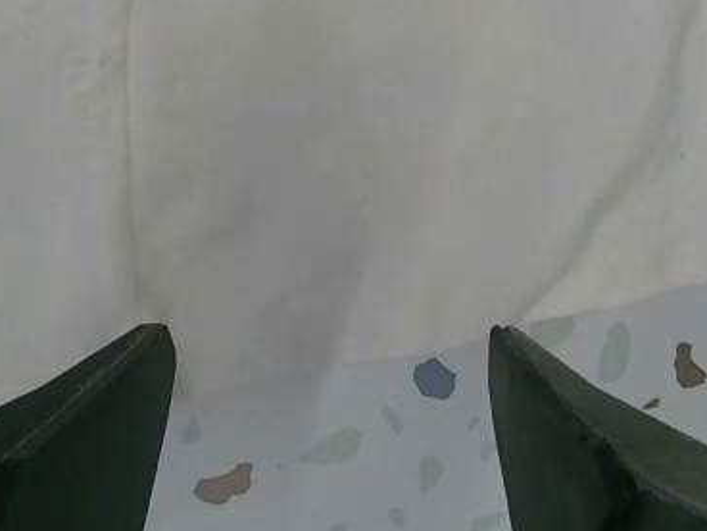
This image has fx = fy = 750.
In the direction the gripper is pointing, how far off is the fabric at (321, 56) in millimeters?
81 mm.
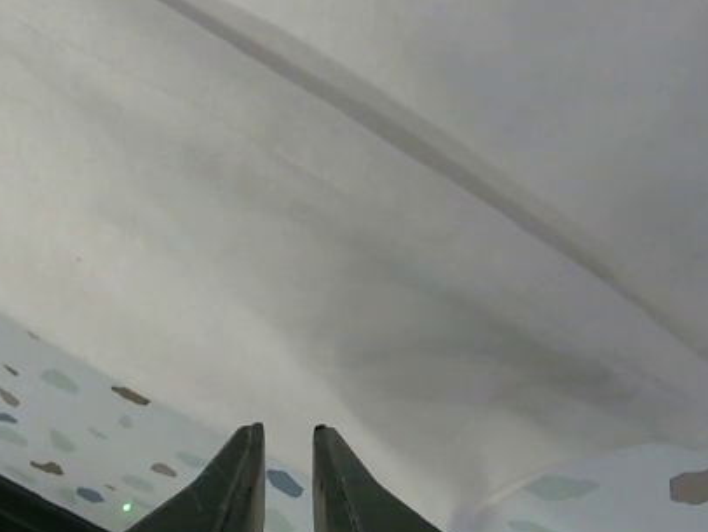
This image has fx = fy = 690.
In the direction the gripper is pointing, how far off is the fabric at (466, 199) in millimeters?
26 mm.
